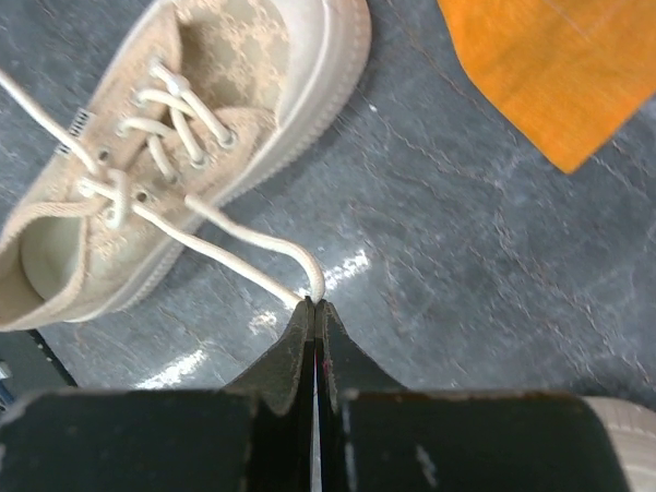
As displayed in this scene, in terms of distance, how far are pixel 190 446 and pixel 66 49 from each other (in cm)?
29.9

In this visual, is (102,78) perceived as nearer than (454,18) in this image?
No

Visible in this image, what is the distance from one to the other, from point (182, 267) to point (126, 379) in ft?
0.343

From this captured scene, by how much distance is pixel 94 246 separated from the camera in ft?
0.654

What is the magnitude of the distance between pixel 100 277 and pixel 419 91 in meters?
0.186

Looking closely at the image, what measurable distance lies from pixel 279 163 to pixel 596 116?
0.156m

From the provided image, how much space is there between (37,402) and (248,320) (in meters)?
0.246

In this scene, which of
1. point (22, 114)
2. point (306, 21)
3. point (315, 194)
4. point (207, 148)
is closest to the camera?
point (306, 21)

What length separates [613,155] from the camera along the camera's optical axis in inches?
8.35

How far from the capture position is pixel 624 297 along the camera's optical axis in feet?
0.746

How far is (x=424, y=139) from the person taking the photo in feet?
0.747

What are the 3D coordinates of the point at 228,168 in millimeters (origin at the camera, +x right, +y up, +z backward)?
(-47, 37, -203)

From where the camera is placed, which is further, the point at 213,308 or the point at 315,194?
the point at 213,308

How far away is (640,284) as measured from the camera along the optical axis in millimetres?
224

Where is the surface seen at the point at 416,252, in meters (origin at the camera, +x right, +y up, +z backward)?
(0.050, -0.004, -0.243)

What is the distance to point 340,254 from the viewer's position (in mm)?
253

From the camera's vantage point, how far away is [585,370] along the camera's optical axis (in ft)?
0.790

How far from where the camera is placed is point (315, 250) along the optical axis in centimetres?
25.5

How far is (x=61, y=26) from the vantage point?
9.93 inches

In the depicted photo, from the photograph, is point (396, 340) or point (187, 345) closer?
point (396, 340)

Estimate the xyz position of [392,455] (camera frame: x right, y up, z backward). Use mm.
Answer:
(5, -16, -32)

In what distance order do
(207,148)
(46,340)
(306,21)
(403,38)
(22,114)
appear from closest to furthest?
(306,21), (207,148), (403,38), (22,114), (46,340)

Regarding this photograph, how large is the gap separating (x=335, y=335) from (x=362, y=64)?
5.82 inches
